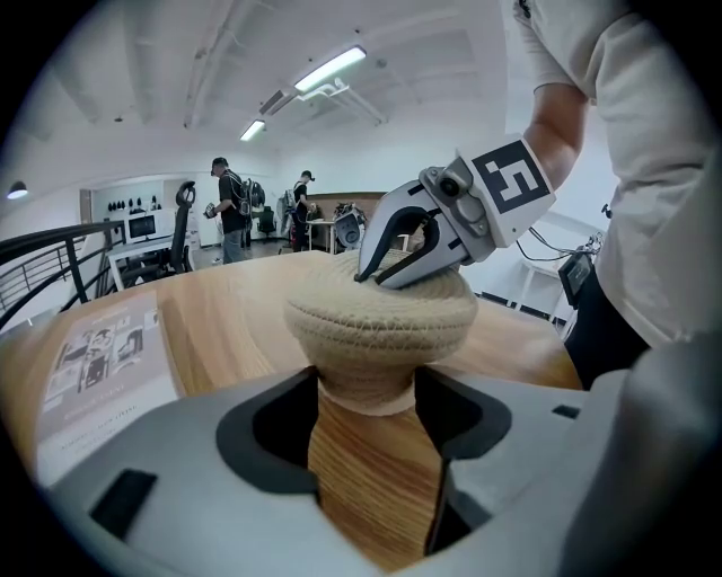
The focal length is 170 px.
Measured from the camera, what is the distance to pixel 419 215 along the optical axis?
0.491 feet

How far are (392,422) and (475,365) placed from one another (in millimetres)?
128

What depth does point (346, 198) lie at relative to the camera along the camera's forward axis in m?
3.452

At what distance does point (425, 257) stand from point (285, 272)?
0.380 meters

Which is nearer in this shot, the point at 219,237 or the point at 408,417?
the point at 408,417

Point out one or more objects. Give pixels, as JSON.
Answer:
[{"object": "round beige woven-rope box", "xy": [363, 400]}]

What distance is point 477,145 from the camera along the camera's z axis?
0.098 m

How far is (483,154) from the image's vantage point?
0.319 feet

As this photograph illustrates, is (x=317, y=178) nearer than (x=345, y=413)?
No

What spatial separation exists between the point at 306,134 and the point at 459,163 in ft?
17.835

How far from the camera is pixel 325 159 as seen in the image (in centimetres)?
344.1

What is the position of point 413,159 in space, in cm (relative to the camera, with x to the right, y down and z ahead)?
(82.8, -209.0, 237.8)

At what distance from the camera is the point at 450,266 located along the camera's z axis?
14.8cm

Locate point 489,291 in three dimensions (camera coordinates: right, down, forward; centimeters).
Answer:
(195.2, 9.3, 229.4)

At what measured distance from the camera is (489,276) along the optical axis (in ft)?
7.371

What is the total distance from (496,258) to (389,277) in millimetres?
2794

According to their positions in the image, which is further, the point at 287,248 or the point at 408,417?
the point at 287,248

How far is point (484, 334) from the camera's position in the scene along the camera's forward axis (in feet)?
0.774
